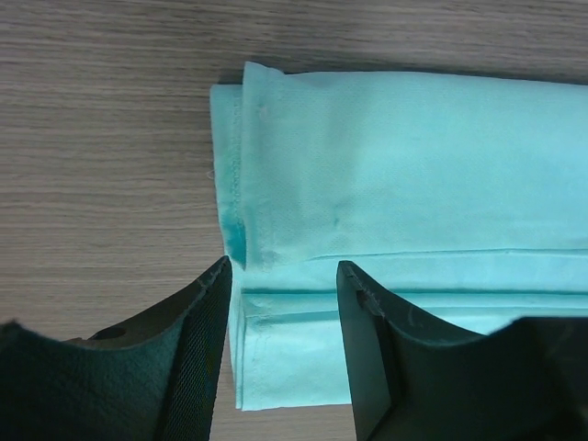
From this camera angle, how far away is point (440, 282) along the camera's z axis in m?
0.23

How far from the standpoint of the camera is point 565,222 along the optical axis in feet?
0.70

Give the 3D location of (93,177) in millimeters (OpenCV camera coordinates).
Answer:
(-97, -21, 172)

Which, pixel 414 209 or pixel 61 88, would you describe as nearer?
pixel 61 88

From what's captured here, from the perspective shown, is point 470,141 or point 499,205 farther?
point 499,205

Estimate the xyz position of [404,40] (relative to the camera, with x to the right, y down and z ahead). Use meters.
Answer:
(0.047, -0.078, 0.153)

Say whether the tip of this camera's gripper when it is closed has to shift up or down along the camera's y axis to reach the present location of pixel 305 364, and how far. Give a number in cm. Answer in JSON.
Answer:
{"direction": "down", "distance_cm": 8.3}

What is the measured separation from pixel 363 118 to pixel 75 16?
12.5 cm

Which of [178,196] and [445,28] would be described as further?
[178,196]

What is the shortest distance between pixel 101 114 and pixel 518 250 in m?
0.24

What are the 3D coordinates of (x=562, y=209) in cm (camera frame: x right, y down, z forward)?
(15.5, -0.7, 20.7)

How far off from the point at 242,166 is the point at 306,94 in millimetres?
44

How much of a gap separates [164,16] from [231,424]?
11.32 inches

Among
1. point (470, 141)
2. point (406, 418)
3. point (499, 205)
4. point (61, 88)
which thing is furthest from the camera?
point (499, 205)

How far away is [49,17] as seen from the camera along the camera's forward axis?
0.450 ft

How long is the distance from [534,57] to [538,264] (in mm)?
130

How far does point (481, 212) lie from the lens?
20.2 centimetres

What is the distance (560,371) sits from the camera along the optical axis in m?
0.03

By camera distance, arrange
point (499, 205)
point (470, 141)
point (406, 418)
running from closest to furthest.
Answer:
point (406, 418) < point (470, 141) < point (499, 205)

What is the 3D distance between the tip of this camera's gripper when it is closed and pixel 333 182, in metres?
0.06

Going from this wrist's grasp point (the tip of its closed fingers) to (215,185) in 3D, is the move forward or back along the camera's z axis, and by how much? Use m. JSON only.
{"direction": "forward", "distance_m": 0.029}

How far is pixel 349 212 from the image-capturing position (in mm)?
195

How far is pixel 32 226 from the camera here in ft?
0.60

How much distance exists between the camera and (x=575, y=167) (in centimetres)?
19.3

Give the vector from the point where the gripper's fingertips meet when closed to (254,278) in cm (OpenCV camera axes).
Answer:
(-2.0, 1.5, 6.3)

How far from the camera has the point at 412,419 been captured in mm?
67

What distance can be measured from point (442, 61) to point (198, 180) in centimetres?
12.5
